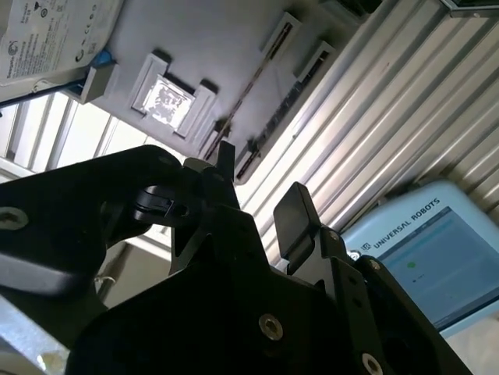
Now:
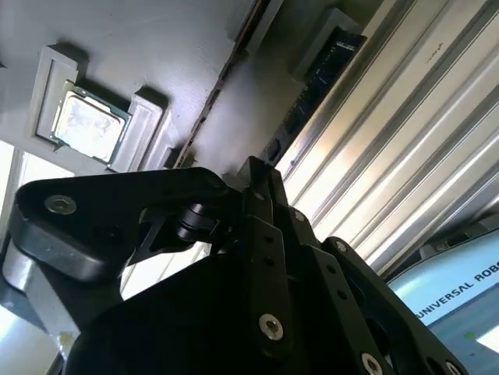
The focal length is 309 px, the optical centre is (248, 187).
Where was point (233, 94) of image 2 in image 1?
[261, 87]
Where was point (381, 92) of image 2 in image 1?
[352, 91]
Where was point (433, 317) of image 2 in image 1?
[385, 248]
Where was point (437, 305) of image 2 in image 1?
[388, 238]
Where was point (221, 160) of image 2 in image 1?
[248, 131]
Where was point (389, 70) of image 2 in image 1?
[357, 77]
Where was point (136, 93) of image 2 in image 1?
[200, 83]
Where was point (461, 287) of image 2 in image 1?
[403, 225]
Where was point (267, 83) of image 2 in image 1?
[281, 82]
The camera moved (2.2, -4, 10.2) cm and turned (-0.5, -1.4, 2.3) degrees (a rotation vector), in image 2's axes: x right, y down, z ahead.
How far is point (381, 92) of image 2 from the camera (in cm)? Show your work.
In image 1: (352, 91)
Lens distortion: small
Without the rotation = (352, 91) rotated by (0.5, 1.4, -2.3) degrees = (357, 83)
Shift in x = 357 - 381 = -24 px
Pixels from centre = 357 - 248 = 109 px
Depth = (focal length * move right - pixels from centre * move ahead) / shift = (309 * 2.2 - 109 * 10.2) / (-24) = (679.8 - 1111.8) / (-24) = -432 / (-24) = 18.0 cm
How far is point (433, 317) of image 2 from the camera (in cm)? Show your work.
In image 1: (385, 248)
Lens distortion: small
Without the rotation = (385, 248) rotated by (0.5, 1.4, -2.3) degrees = (396, 240)
Shift in y = 240 - 317 = -77 px
Pixels from centre = 240 - 187 = 53 px
Depth = (focal length * move down - pixels from centre * move ahead) / shift = (309 * (-4) - 53 * 10.2) / (-77) = (-1236 - 540.6) / (-77) = -1776.6 / (-77) = 23.1 cm
